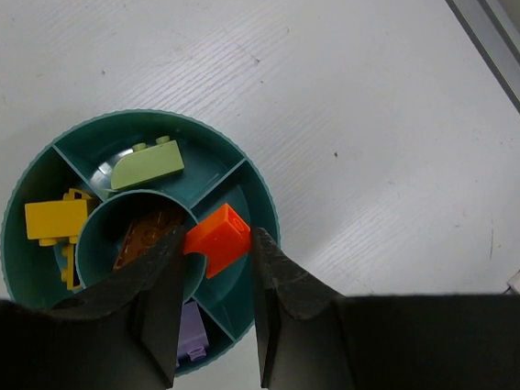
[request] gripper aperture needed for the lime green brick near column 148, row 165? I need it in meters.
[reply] 0.021 meters
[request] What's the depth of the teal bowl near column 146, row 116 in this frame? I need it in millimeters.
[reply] 199 millimeters
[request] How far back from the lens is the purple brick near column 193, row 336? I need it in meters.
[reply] 0.184 meters
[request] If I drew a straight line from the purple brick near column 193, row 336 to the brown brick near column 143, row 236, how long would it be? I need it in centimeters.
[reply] 7.4 centimeters
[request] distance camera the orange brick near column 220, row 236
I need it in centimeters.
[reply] 14.0 centimeters
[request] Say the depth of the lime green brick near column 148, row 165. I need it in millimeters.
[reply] 227 millimeters
